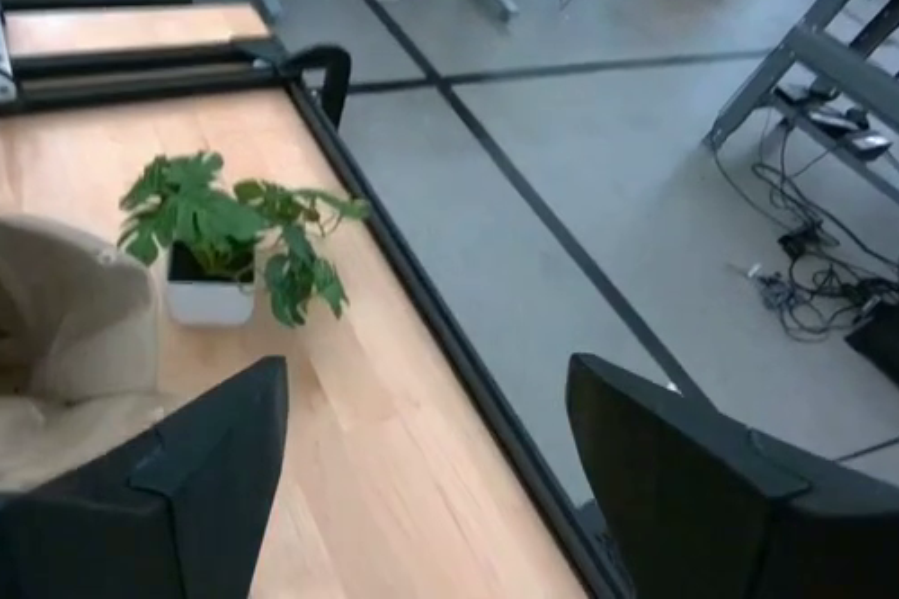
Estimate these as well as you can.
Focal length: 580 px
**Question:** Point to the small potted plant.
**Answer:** <231, 231>

